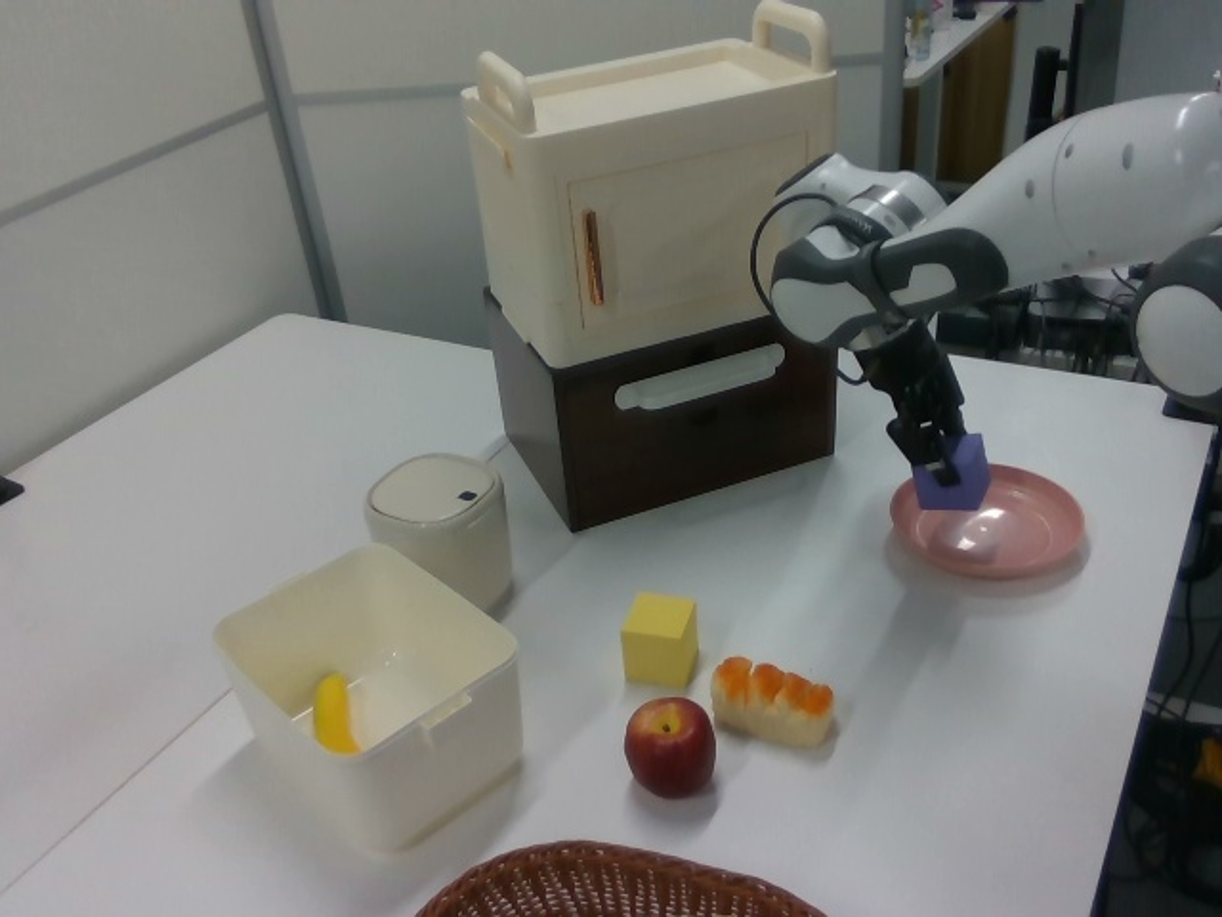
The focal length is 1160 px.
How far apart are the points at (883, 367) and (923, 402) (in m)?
0.06
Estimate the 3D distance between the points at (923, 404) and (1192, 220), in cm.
46.1
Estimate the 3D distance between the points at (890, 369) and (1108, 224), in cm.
39.7
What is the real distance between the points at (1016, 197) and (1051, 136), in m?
0.05
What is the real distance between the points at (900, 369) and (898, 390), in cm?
2.3
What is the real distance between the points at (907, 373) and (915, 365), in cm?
1.0
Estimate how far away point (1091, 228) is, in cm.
77.2
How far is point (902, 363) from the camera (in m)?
1.14
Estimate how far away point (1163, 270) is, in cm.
68.3
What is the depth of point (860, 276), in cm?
93.3
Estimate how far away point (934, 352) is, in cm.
115.4
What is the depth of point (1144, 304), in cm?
69.1
